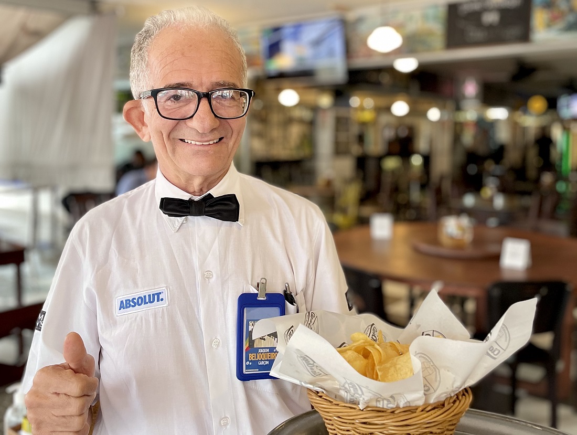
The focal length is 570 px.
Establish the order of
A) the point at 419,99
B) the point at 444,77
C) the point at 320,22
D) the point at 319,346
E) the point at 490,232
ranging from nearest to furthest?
the point at 319,346, the point at 490,232, the point at 320,22, the point at 444,77, the point at 419,99

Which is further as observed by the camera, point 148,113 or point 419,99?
point 419,99

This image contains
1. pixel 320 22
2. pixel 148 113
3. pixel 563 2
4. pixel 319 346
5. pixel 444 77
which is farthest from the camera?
pixel 444 77

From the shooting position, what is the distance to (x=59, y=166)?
6.12 m

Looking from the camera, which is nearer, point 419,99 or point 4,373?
point 4,373

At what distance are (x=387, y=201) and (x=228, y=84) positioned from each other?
867cm

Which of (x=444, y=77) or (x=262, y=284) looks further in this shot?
(x=444, y=77)

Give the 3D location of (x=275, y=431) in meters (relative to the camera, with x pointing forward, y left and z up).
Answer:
(1.08, 0.03, -0.40)

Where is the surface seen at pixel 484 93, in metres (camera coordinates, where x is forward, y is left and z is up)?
(14.30, -4.92, 3.11)

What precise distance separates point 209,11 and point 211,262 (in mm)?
577

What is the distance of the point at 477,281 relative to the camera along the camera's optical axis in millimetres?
3105

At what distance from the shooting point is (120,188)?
19.4ft

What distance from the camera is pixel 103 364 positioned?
4.26ft

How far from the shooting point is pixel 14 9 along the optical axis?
18.9ft

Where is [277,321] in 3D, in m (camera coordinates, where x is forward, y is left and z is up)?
(1.03, 0.02, -0.19)

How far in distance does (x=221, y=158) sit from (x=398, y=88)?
11.2 metres

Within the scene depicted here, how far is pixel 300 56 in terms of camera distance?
7.38 metres

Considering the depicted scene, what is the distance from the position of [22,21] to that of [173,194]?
5.44 metres

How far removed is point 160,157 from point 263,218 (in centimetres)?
29

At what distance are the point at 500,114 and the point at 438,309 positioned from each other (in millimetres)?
18020

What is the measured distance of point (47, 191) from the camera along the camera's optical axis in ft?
27.8

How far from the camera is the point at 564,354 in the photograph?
380cm

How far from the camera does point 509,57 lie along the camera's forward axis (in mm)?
10133
